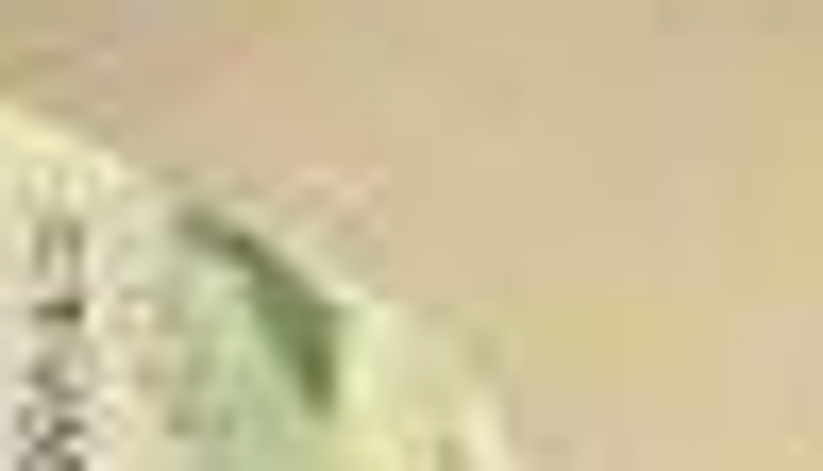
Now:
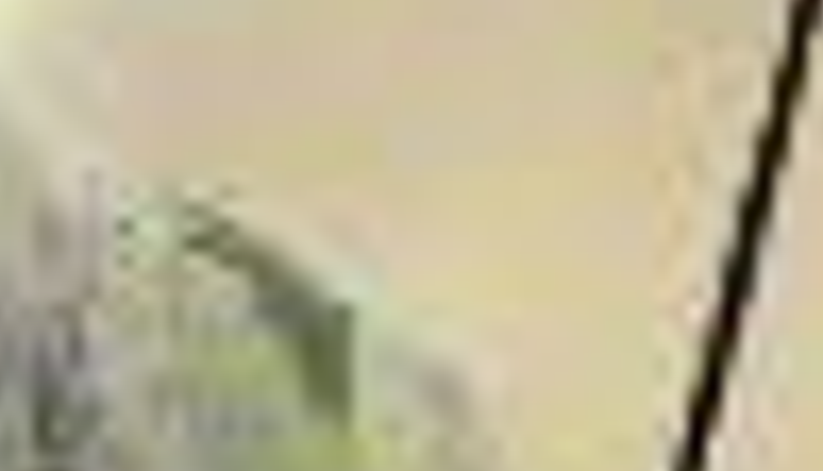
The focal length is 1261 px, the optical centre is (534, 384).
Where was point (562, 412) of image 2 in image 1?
out of view
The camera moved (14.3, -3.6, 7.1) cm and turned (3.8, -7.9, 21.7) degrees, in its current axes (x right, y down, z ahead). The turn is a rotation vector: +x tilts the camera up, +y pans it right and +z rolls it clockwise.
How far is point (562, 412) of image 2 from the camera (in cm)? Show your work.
Match in image 1: out of view, so can't triangulate
Estimated depth ≈ 31.4 cm
